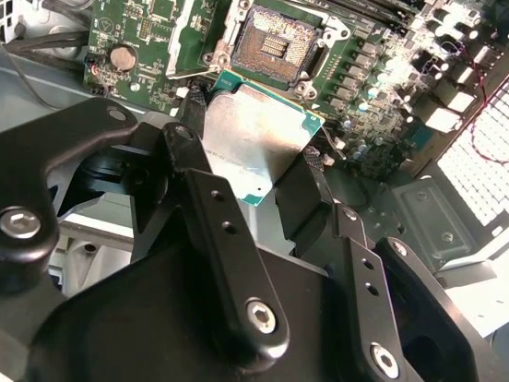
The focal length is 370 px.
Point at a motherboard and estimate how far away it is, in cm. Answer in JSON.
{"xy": [370, 35], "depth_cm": 28.6}
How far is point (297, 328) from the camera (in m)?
0.073
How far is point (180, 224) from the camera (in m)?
0.089
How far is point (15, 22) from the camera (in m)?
0.298
